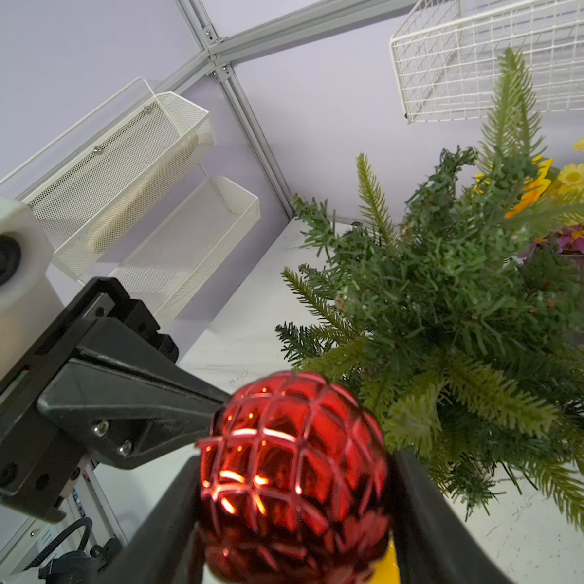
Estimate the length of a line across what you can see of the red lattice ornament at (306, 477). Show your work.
Actual size ≈ 4.9 cm
Endpoints: (200, 480), (387, 476)
Size in the image = √((387 − 200)² + (480 − 476)²) = 187 px
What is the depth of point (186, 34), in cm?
64.1
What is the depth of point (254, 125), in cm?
77.5
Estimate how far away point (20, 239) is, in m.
0.116
